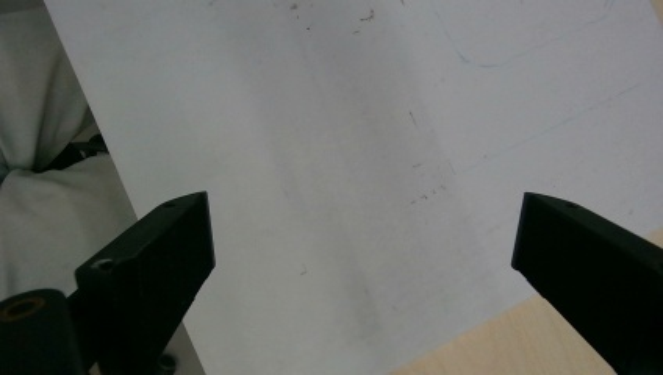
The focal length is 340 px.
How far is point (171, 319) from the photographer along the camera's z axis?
0.247 ft

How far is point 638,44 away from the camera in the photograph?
1.048 feet

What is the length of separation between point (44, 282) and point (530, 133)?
507 mm

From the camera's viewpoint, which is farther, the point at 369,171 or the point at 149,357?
the point at 369,171

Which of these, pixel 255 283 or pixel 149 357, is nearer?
pixel 149 357

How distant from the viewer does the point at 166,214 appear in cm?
8.1

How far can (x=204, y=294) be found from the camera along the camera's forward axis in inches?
10.41

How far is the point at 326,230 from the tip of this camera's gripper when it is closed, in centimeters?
16.8

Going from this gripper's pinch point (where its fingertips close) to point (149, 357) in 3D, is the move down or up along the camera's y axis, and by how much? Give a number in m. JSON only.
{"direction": "down", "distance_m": 0.027}

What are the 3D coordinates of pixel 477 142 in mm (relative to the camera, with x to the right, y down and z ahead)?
(128, -39, 296)

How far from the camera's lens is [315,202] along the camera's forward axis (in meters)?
0.278

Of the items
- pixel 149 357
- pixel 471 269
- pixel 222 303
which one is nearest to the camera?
pixel 149 357

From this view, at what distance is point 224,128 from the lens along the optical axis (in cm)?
27.5

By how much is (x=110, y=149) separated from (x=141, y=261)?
248mm

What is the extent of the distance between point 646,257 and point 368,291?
8.92 inches

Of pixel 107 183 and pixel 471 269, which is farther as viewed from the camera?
pixel 107 183

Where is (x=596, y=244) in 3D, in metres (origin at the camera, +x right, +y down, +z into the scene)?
(0.057, 0.012, 0.072)

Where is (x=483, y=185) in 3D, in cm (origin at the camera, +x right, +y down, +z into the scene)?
(13.3, -0.2, 29.4)

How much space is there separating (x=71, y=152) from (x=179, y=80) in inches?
13.45

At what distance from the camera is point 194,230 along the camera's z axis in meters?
0.086

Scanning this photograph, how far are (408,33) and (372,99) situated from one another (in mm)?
69

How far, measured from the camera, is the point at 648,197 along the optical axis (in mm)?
308

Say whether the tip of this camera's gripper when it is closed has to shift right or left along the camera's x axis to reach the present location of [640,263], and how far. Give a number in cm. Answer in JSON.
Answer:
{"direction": "right", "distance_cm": 4.9}

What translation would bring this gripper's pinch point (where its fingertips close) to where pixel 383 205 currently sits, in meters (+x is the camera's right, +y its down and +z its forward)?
(0.035, 0.009, 0.171)

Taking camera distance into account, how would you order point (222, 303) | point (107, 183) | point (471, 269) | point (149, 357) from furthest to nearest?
point (107, 183) → point (471, 269) → point (222, 303) → point (149, 357)

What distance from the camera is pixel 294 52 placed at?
286 millimetres

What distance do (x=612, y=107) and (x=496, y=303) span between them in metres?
0.212
